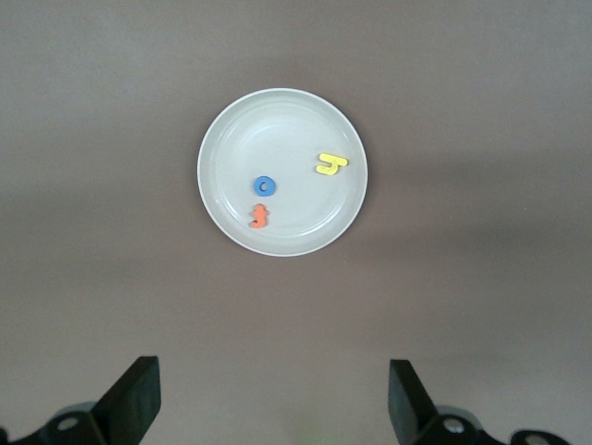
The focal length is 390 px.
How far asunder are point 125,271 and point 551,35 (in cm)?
58.7

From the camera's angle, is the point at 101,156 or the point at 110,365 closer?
the point at 101,156

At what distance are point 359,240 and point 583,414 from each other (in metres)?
0.445

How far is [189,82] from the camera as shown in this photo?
1.478 ft

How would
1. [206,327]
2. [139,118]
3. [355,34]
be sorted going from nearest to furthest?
[355,34], [139,118], [206,327]

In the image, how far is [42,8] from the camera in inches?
17.08

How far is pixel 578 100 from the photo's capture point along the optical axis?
439 mm

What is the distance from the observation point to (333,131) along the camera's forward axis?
448mm

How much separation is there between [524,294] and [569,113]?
235 mm

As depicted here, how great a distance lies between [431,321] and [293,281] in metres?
0.199

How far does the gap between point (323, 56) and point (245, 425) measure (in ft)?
1.771

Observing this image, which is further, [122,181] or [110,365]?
[110,365]

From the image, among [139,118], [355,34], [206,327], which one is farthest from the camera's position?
[206,327]

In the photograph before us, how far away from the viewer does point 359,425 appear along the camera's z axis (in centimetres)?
59.6

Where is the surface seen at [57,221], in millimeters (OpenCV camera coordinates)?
(-311, -1, 511)

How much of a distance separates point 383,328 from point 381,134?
0.868 feet

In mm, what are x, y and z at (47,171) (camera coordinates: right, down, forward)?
(-309, -64, 490)

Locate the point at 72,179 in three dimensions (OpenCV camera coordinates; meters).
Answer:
(-0.280, -0.054, 0.492)

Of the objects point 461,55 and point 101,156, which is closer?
point 461,55

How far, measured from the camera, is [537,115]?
44.6cm

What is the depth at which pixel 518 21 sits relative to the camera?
0.418 metres

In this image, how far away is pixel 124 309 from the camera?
549 millimetres

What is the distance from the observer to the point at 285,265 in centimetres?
51.7
